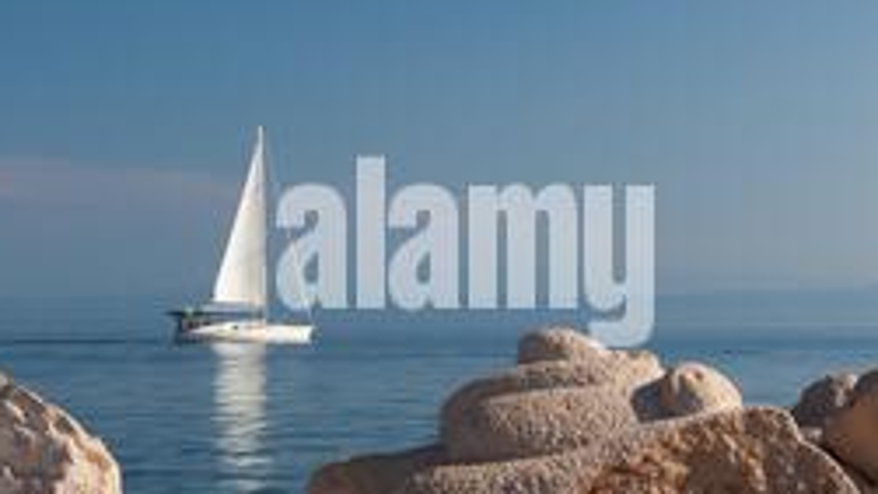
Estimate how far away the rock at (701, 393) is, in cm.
697.3
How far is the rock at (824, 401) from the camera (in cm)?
864.1
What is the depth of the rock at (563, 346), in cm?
759.4
